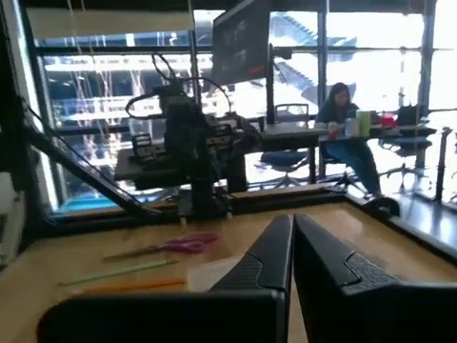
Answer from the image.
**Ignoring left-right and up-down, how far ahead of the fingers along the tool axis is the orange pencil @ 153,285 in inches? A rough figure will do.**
11

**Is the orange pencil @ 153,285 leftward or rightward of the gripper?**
left

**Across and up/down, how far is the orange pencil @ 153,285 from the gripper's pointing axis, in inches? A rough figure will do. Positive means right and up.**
[-7, -11]

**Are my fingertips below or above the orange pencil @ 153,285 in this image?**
above

